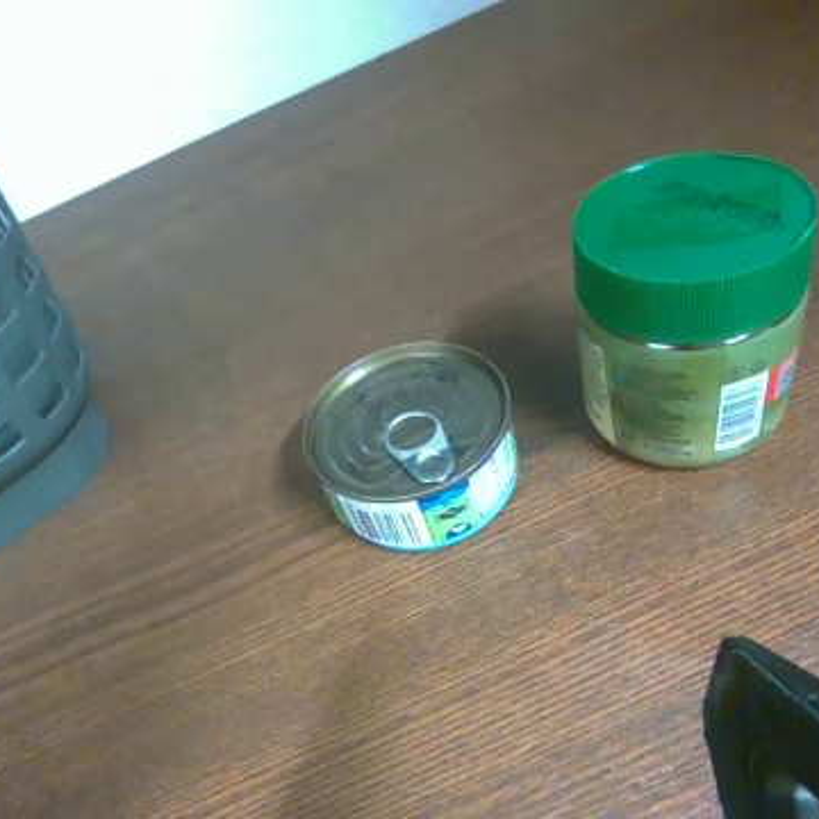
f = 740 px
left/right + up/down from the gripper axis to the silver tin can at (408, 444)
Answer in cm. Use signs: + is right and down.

[+2.7, +5.0]

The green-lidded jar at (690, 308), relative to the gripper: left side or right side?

right

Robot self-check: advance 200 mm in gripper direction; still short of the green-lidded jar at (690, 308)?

no

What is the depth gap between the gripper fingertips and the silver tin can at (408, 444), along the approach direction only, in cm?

16.1

